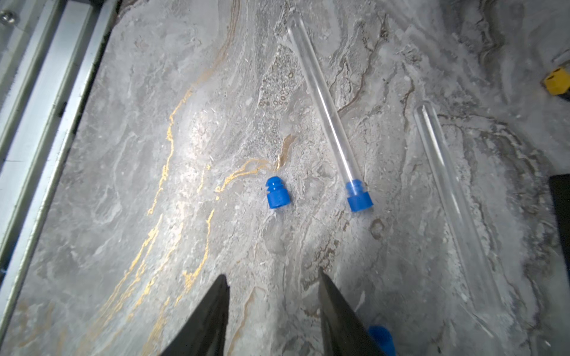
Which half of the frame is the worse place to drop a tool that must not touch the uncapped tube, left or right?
right
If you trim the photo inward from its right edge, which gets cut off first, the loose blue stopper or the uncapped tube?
the uncapped tube
